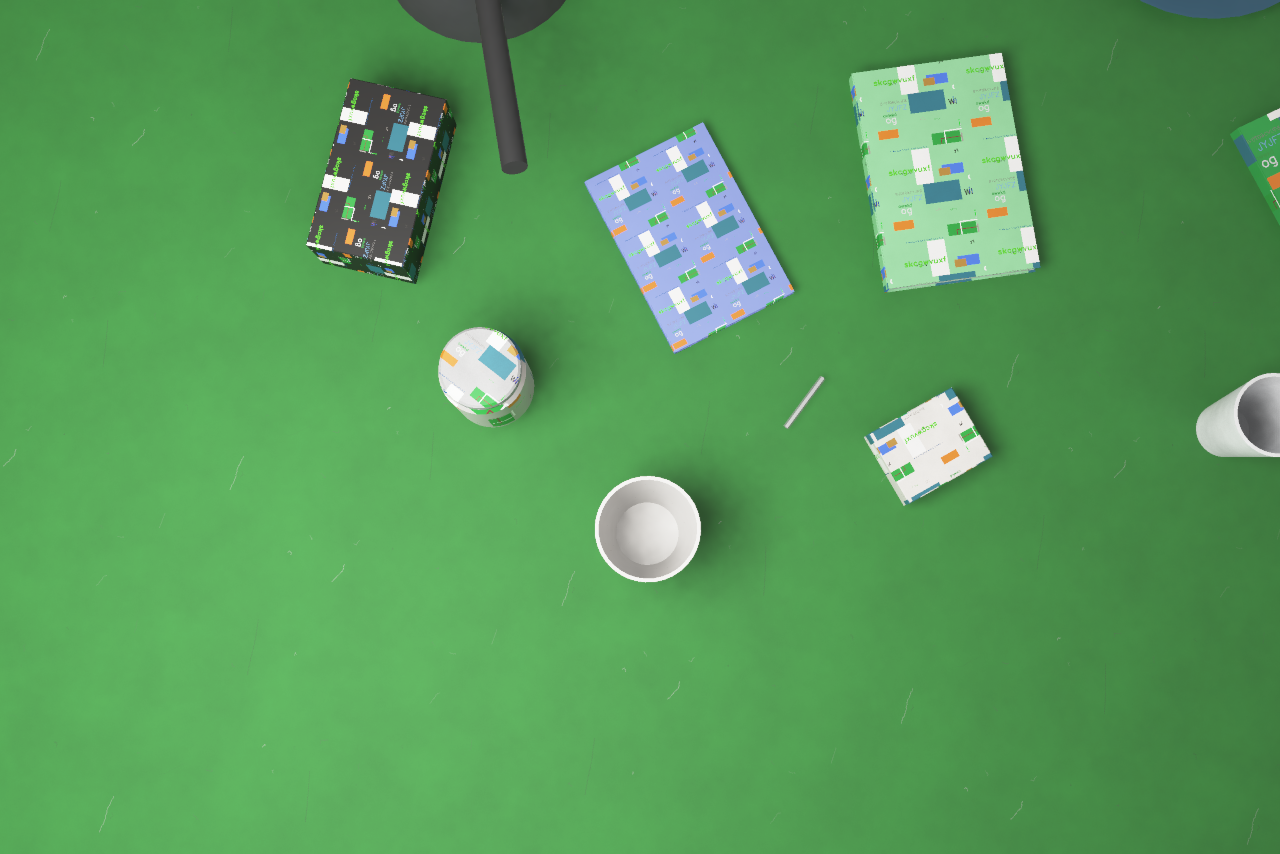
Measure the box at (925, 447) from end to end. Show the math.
Real size ~ 8.9 cm
Opposite edges: (884, 471), (971, 422)
Size in pixels = sqrt((971 - 884)**2 + (471 - 422)**2) = 100 px
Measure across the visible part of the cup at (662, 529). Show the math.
Real size ~ 8.9 cm
Opposite edges: (595, 529), (700, 529)
Size in pixels = 700 - 595 = 105 px
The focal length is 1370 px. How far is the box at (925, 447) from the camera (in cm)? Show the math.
Depth = focal length * real size / size in pixels = 1370 * 8.9 / 100 = 121.9 cm
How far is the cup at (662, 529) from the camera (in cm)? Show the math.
Depth = focal length * real size / size in pixels = 1370 * 8.9 / 105 = 116.1 cm
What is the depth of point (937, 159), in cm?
125.6
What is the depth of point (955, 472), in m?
1.211
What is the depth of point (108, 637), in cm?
122.1
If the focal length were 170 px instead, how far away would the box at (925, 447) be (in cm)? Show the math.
Depth = focal length * real size / size in pixels = 170 * 8.9 / 100 = 15.1 cm
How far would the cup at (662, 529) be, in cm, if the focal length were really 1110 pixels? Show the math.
Depth = focal length * real size / size in pixels = 1110 * 8.9 / 105 = 94.1 cm
